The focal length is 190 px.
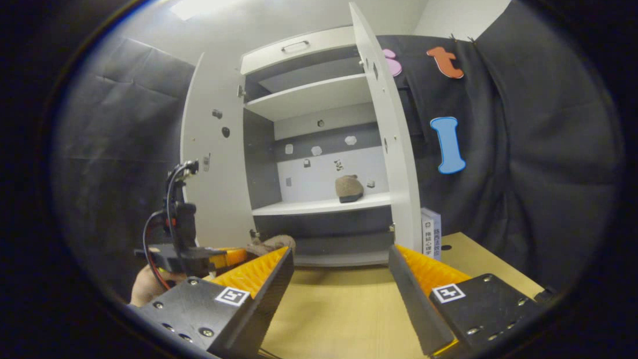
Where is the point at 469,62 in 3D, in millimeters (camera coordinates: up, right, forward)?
(800, 879, 612)

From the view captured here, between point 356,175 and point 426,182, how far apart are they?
0.355 metres

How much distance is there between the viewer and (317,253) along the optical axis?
2.001 feet

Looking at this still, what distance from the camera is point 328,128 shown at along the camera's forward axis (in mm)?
808

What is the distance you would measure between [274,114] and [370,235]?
0.719 m

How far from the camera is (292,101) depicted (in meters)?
0.667

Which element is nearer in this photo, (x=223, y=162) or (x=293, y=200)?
(x=223, y=162)

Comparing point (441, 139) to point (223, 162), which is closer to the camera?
point (223, 162)

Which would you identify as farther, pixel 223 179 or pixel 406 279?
pixel 223 179

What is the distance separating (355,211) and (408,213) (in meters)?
0.517

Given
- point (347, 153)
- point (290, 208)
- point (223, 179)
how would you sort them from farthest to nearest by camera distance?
point (347, 153) > point (290, 208) > point (223, 179)

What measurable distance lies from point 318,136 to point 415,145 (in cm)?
46.7

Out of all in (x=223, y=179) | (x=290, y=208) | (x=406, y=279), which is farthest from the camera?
(x=290, y=208)

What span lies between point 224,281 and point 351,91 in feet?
2.448

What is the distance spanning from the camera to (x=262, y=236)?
64.5 cm

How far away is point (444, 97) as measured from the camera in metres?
0.711

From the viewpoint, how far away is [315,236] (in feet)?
2.618

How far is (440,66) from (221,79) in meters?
1.081

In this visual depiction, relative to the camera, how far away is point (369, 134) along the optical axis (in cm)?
76.9

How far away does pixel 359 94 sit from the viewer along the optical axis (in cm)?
67.6

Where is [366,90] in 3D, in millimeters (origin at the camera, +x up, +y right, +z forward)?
(403, 182, 640)

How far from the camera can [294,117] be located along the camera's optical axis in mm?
840

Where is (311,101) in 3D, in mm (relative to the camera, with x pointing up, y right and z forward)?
(360, -39, 700)
